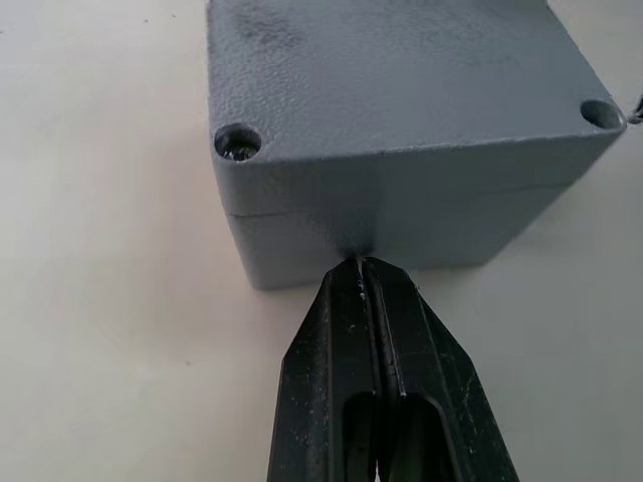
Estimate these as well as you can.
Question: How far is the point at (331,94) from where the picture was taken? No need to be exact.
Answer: 0.08 m

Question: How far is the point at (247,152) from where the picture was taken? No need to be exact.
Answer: 0.07 m

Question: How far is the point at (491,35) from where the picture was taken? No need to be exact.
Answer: 0.09 m

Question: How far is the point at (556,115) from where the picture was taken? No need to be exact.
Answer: 0.08 m

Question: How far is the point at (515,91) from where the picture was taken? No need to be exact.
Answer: 0.08 m

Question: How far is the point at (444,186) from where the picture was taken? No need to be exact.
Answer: 0.09 m

